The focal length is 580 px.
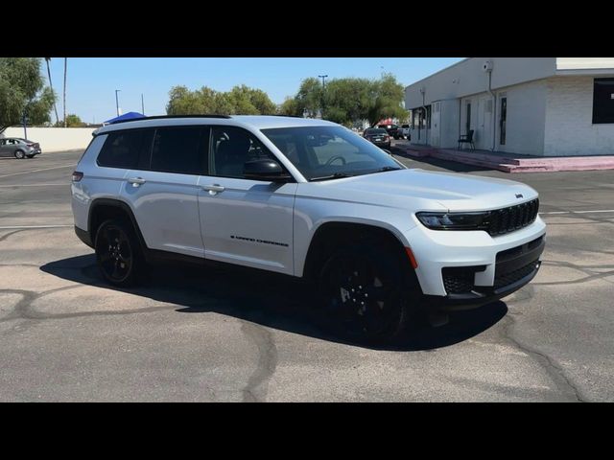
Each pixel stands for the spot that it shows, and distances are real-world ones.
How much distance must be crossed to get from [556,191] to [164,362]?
499 inches

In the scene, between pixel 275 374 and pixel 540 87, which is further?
pixel 540 87

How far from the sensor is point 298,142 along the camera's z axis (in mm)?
5473

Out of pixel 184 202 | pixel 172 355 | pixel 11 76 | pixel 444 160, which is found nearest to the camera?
pixel 172 355

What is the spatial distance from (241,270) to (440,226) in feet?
6.62

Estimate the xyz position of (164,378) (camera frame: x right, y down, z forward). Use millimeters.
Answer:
(-1036, 1078, 4184)

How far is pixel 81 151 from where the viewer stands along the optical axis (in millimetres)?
61562

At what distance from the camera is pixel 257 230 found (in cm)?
517

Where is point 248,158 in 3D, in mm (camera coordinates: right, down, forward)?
(-551, -678, 5457)

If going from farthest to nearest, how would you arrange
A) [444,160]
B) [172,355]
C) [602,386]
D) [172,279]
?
[444,160] > [172,279] > [172,355] > [602,386]

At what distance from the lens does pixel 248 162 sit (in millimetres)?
4957

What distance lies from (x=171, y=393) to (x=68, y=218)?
372 inches

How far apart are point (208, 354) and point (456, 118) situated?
31.5 m

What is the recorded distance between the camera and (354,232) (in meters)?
4.66

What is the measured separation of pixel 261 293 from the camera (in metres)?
6.24

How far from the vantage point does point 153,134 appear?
20.6 ft

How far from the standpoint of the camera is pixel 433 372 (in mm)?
4176

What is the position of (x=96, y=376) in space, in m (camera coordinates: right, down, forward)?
(-1.55, 1.08, 4.24)

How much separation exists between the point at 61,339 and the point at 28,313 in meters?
1.02

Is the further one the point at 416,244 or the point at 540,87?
the point at 540,87

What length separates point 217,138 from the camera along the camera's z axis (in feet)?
18.8

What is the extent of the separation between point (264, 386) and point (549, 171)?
18.4 metres

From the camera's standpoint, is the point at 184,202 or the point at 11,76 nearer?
the point at 184,202
